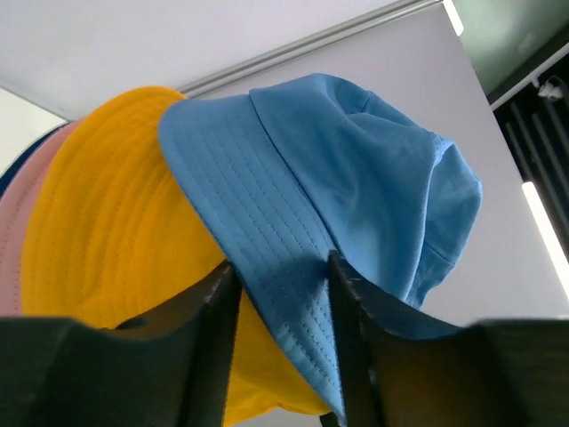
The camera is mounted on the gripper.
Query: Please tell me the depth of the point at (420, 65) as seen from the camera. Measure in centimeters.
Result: 83.8cm or so.
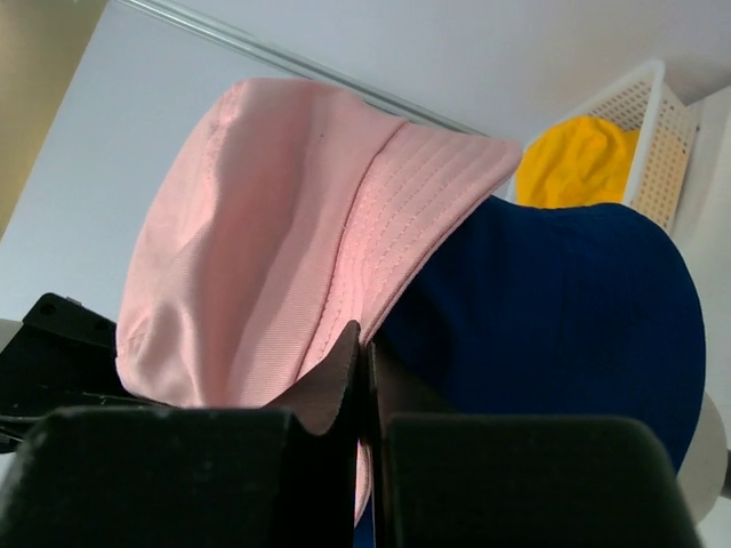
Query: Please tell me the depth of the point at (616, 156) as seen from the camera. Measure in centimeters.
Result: 59.3cm or so.
